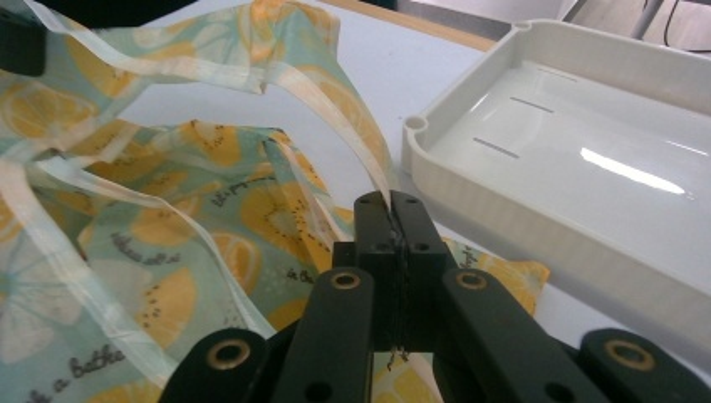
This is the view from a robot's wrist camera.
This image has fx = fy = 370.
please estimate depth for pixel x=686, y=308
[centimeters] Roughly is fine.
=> About 16 centimeters.
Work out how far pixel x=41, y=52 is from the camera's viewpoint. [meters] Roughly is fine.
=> It's roughly 0.16 meters from the lens.
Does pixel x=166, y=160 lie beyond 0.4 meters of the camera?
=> no
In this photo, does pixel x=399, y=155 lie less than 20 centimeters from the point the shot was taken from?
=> no
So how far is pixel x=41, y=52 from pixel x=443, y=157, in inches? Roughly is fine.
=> ~9 inches
